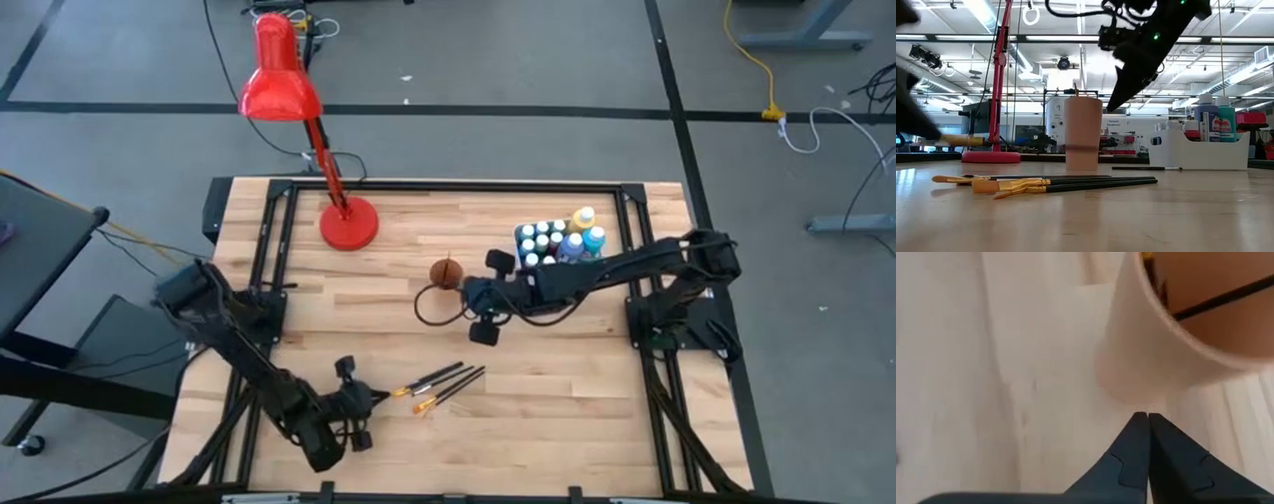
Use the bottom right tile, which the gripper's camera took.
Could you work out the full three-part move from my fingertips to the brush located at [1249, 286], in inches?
Right: 1.6 in; up: 2.1 in; forward: 1.5 in.
